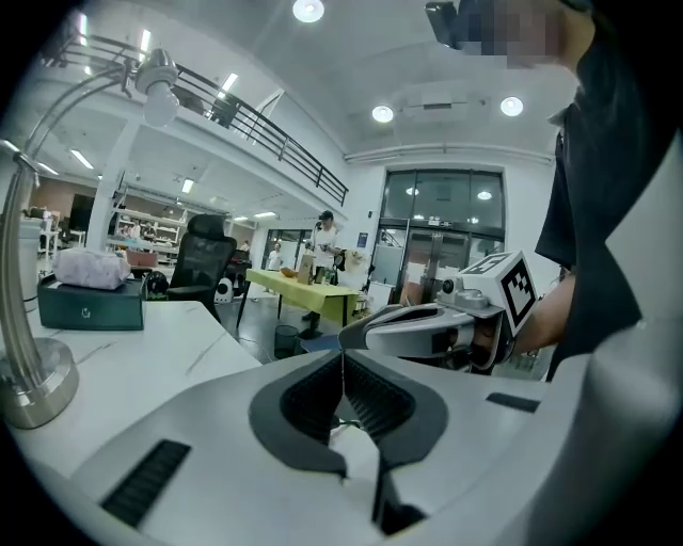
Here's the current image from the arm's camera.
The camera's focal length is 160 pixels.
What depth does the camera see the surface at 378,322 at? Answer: 0.18 m
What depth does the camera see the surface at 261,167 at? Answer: 2.51 m
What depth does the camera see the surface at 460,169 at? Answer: 3.56 m
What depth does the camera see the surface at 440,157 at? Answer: 3.55 m
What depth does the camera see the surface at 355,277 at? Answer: 4.55 m
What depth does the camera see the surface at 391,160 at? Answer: 4.32 m
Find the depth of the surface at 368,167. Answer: 4.77 m
